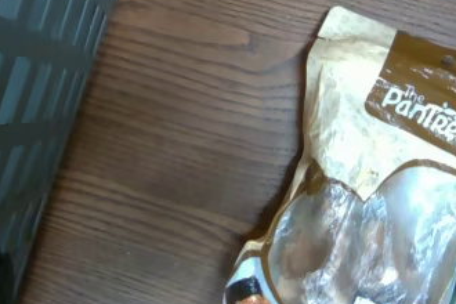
<question>How far to the left or right of where the gripper is pointing is the label seen at (437, 90)?</question>
<answer>Right by 5.0 inches.</answer>
<question>How far to the left or right of where the gripper is pointing is the snack pouch seen at (441, 129)?</question>
<answer>Right by 5.1 inches.</answer>
<question>How far forward must the end effector still travel before its fingertips draw level with the label seen at (437, 90)?</question>
<answer>6.7 inches.</answer>
<question>How far in the gripper's pointing direction does the snack pouch seen at (441, 129) lie beyond the fingertips?</question>
<answer>6.2 inches.</answer>
